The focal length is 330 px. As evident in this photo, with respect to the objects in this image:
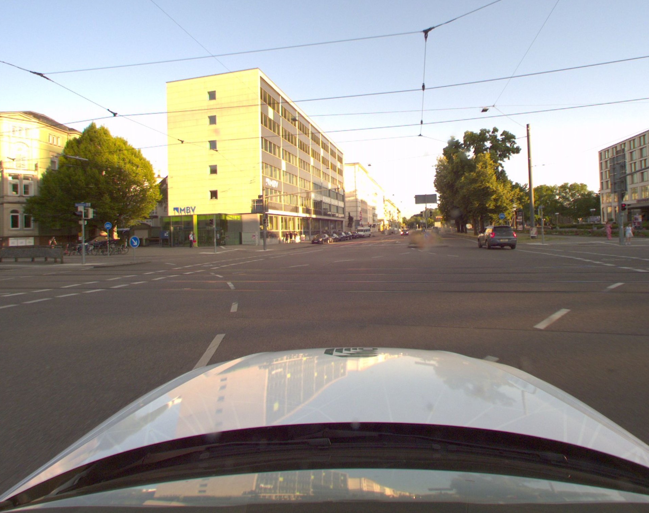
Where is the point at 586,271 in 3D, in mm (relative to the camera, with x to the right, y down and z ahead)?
(7971, 435, 9452)

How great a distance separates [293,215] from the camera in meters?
54.4

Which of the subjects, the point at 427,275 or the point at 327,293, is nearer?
the point at 327,293

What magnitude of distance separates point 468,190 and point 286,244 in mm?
25103

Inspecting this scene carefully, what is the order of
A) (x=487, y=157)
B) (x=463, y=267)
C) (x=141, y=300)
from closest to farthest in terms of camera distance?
(x=141, y=300)
(x=463, y=267)
(x=487, y=157)

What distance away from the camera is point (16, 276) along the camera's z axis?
14991 mm

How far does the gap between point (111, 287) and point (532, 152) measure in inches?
1484

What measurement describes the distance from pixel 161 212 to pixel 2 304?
7954cm

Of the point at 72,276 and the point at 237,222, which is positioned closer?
the point at 72,276

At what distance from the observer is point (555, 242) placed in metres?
28.2

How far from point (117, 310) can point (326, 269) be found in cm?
708

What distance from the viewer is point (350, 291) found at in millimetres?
7870

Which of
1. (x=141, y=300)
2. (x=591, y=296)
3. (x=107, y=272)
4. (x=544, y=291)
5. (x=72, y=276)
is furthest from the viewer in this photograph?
(x=107, y=272)

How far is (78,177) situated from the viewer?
1471 inches

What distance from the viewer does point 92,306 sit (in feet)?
24.6

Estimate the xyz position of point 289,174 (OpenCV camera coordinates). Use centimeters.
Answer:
(-546, -1294, 5148)

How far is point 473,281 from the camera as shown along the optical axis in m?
8.72

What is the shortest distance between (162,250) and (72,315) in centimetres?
2979

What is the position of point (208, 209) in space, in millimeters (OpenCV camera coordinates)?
(-15362, -6340, 44438)

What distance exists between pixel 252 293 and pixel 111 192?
135ft

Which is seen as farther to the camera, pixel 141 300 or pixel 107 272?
pixel 107 272

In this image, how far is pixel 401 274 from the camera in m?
10.4

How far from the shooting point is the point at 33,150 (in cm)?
4200
